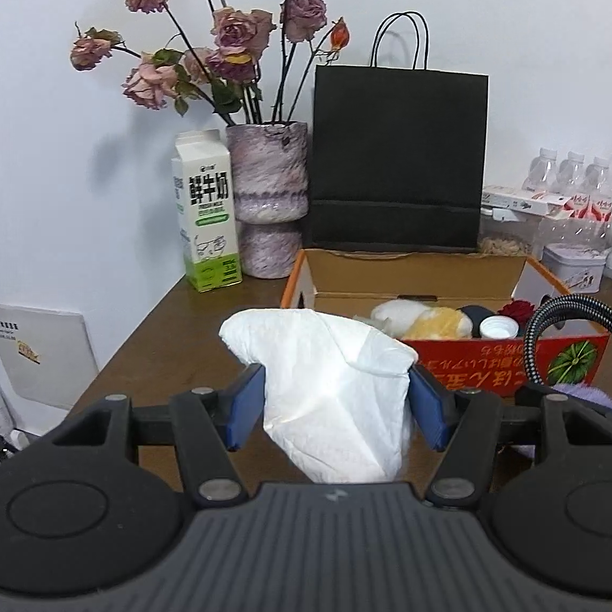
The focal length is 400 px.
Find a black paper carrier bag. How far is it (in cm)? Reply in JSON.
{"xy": [397, 151], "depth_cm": 55.7}
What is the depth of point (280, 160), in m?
0.56
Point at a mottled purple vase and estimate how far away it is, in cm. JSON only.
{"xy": [266, 154], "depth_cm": 54.9}
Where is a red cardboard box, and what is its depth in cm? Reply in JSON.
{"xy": [346, 284], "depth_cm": 56.5}
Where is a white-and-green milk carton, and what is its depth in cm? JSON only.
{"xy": [201, 161], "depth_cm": 52.2}
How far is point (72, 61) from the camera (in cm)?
42.4
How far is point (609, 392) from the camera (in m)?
0.35
